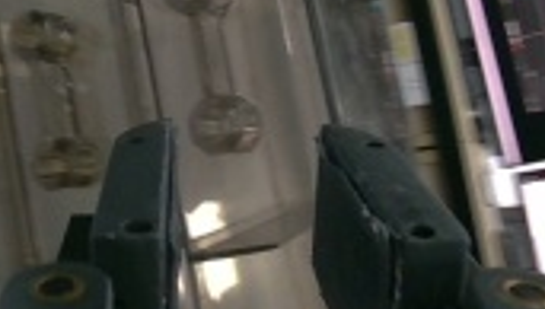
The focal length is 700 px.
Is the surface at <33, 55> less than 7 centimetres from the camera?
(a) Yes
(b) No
b

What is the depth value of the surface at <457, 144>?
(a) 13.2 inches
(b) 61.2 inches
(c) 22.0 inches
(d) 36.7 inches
b

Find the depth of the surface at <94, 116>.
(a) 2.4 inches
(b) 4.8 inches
b

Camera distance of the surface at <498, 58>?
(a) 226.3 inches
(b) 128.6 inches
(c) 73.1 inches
c

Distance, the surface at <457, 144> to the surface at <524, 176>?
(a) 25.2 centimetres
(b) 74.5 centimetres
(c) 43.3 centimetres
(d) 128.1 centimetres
c

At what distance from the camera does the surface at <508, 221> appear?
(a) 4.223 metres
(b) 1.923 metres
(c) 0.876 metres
b

